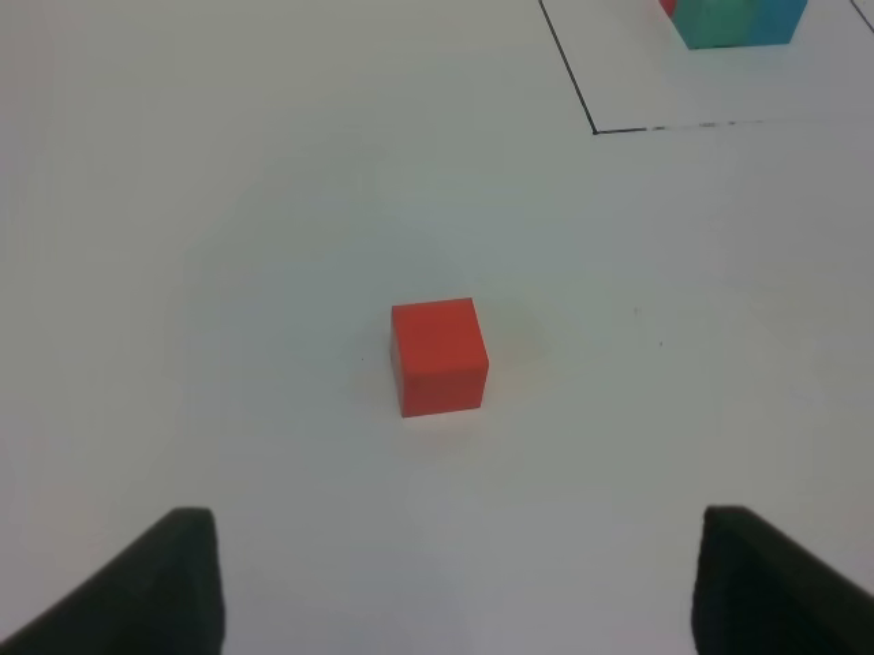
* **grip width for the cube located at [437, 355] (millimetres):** 42
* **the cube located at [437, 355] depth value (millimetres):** 376
